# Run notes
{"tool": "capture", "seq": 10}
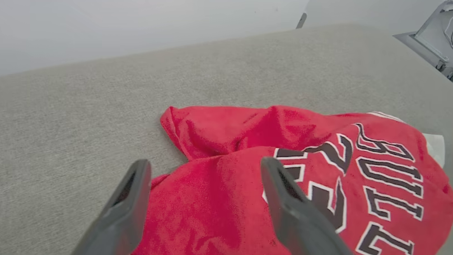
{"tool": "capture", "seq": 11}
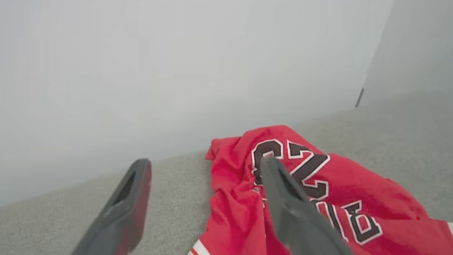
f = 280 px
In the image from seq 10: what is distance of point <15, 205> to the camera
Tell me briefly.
Point <15, 205> lies at roughly 22.7 cm from the camera.
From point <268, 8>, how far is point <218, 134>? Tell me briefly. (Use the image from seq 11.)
The Euclidean distance from point <268, 8> to point <218, 134> measures 26.7 cm.
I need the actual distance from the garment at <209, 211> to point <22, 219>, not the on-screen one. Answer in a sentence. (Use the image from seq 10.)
The estimated distance from point <22, 219> to the garment at <209, 211> is 16.0 cm.
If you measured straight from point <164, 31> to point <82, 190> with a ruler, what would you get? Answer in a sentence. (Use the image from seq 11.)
Measured point to point, point <164, 31> and point <82, 190> are 26.2 cm apart.
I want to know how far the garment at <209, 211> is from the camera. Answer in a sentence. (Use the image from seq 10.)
The garment at <209, 211> lies at roughly 23.3 cm from the camera.
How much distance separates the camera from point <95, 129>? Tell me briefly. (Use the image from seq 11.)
In camera coordinates, point <95, 129> has a depth of 45.1 cm.
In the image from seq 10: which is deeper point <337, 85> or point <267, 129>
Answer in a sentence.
Of point <337, 85> and point <267, 129>, the one with the larger depth is point <337, 85>.
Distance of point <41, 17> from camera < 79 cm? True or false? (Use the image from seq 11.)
true
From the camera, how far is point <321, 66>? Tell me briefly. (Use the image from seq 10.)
The camera depth at point <321, 66> is 47.0 cm.
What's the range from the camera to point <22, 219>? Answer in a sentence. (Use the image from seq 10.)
Relative to the camera, point <22, 219> sits at a depth of 22.2 cm.
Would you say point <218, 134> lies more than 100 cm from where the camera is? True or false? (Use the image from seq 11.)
false
